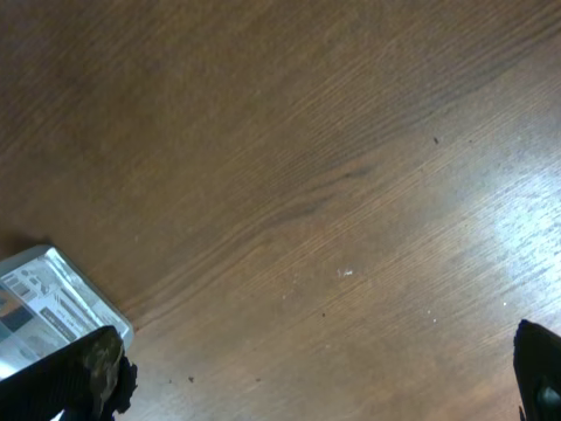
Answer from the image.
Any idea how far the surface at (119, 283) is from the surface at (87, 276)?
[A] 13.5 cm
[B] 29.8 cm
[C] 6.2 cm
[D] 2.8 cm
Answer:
[D] 2.8 cm
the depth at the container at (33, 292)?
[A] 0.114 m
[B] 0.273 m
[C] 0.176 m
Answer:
[B] 0.273 m
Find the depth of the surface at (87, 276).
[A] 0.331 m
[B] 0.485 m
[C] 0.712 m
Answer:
[A] 0.331 m
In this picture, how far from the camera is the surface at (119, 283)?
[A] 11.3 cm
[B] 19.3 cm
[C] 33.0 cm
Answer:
[C] 33.0 cm
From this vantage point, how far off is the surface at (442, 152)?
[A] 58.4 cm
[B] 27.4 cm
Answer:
[B] 27.4 cm
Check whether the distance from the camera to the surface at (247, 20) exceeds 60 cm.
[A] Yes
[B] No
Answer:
[B] No
